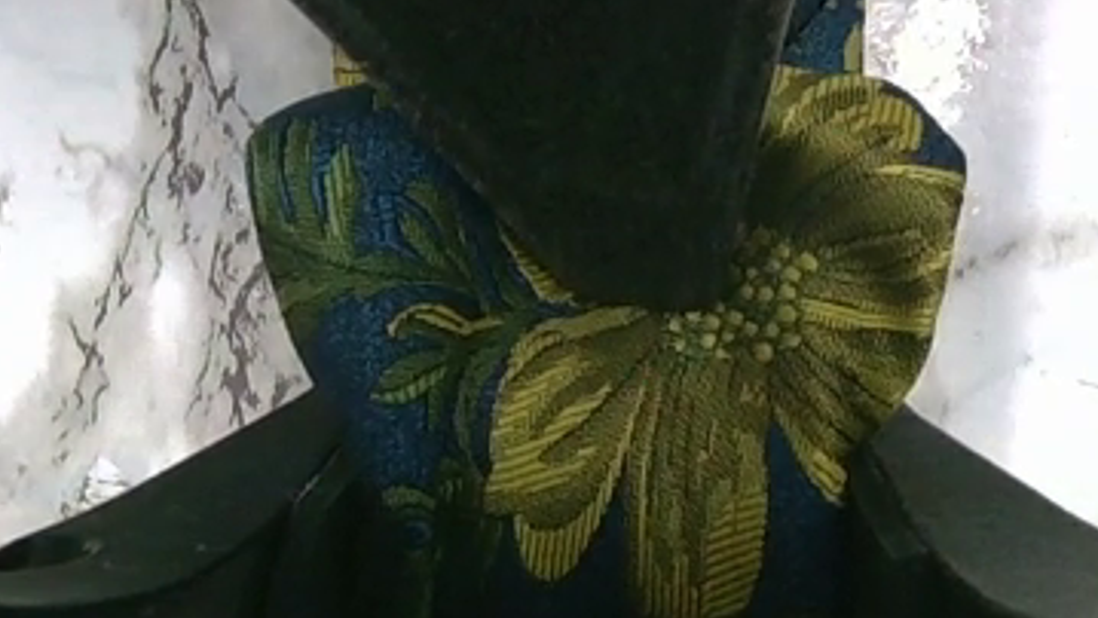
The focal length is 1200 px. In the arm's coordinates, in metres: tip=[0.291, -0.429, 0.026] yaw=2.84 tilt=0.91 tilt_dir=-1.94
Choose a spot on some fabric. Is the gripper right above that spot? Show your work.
Fabric: at (600, 521)
Going straight down, the gripper lands at: (629, 349)
Gap right in the picture: about -0.005 m
Gap up in the picture: about -0.009 m
Picture right, in the arm's axes = (cos(yaw), sin(yaw)) = (cos(2.84), sin(2.84)) = (-0.955, 0.297)
Picture up, in the arm's axes = (-sin(yaw), cos(yaw)) = (-0.297, -0.955)
Move = gap right * picture right + gap up * picture up = -0.005 * (-0.955, 0.297) + (-0.009) * (-0.297, -0.955) = (0.007, 0.007) m
Goal = tip + move = (0.291, -0.429) + (0.007, 0.007) = (0.298, -0.422) m
Length of the move = sqrt(0.007^2 + 0.007^2) = 0.010 m
Lined up (within 0.02 m)? 0.010 < 0.02, so yes
